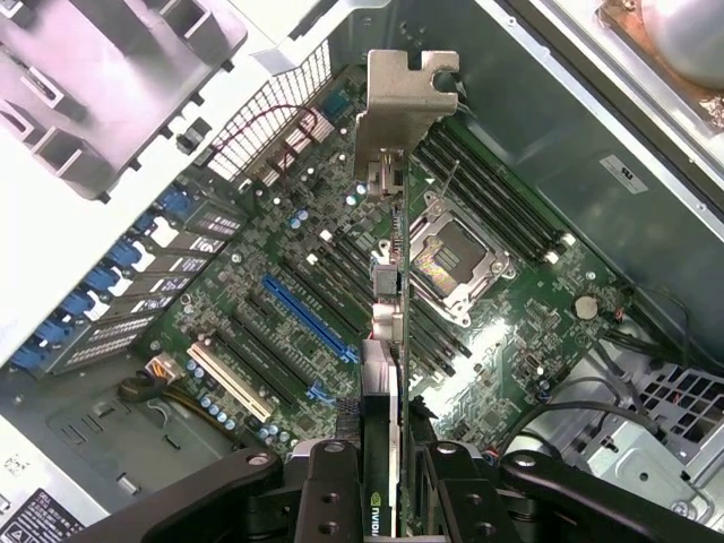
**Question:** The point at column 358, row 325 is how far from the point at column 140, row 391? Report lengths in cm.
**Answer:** 16.9 cm

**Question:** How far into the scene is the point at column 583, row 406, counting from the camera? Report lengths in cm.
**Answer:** 35.3 cm

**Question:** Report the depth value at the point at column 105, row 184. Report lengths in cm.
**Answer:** 39.0 cm

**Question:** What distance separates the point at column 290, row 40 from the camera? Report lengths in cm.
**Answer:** 23.8 cm

